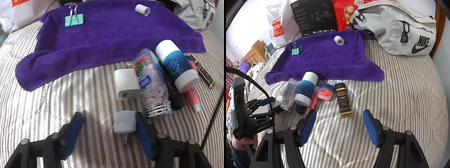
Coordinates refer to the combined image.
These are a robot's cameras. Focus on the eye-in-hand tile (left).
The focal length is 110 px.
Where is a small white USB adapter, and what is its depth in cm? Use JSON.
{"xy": [125, 123], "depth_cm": 10.0}
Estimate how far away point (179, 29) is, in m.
0.215
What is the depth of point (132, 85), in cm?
11.6
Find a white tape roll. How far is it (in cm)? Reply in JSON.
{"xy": [142, 9], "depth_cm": 22.9}
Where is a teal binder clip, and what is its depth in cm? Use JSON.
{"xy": [74, 20], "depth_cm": 20.6}
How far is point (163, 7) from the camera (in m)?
0.239
